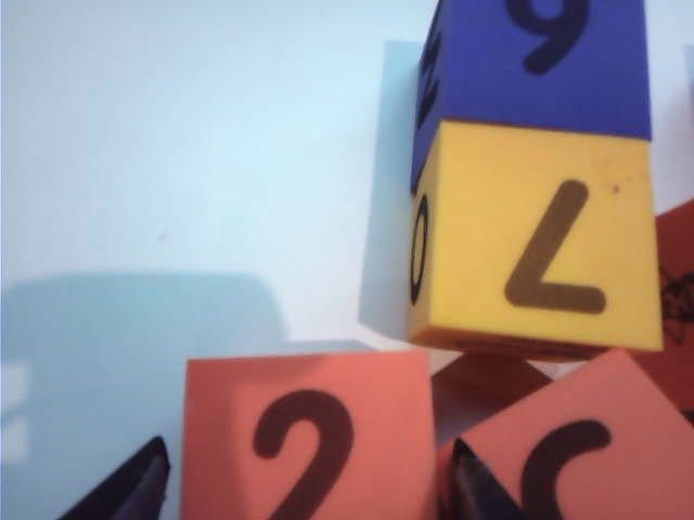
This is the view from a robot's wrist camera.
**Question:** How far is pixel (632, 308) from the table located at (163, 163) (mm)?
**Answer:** 136 millimetres

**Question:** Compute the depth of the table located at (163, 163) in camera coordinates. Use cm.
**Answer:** 15.6 centimetres

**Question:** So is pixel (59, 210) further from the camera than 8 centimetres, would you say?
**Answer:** Yes

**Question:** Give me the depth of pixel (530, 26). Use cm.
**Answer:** 11.4 centimetres

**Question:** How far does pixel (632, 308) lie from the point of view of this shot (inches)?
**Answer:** 4.0 inches

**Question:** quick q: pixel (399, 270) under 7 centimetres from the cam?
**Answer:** No

